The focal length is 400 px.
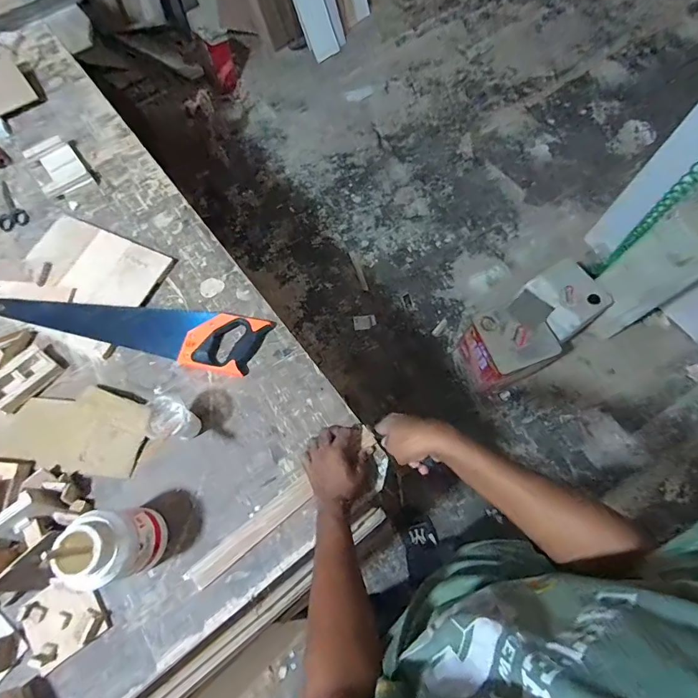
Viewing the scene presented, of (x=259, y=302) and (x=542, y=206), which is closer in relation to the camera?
(x=259, y=302)

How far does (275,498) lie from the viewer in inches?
26.61

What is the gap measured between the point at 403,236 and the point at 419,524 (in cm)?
123.5

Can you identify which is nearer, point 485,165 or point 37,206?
point 37,206

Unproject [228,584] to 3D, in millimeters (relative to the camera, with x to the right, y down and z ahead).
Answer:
(-190, 371, 628)

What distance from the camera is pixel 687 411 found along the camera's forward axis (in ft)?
5.030

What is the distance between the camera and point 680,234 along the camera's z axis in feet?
3.809

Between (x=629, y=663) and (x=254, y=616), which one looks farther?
(x=254, y=616)

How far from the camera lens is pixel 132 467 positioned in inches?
26.32

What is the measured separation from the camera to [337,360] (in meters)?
1.612

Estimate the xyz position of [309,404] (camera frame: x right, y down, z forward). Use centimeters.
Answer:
(-7.1, 10.1, 72.6)

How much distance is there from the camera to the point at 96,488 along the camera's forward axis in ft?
2.204

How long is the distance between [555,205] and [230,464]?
1.920 meters

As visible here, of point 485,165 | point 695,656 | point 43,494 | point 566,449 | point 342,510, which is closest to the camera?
point 695,656

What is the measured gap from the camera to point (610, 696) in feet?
0.729

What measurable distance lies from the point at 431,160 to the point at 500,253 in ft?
2.113

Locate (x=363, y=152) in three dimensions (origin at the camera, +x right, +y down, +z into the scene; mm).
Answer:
(74, -1014, 2061)

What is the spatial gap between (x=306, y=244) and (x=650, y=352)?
151.6 cm

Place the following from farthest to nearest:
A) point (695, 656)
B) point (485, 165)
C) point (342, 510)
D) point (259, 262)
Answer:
point (485, 165), point (259, 262), point (342, 510), point (695, 656)

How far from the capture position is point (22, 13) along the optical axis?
1.143m

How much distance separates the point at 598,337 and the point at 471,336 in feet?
1.715

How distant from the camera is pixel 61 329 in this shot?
775 millimetres

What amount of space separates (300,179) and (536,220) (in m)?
1.162
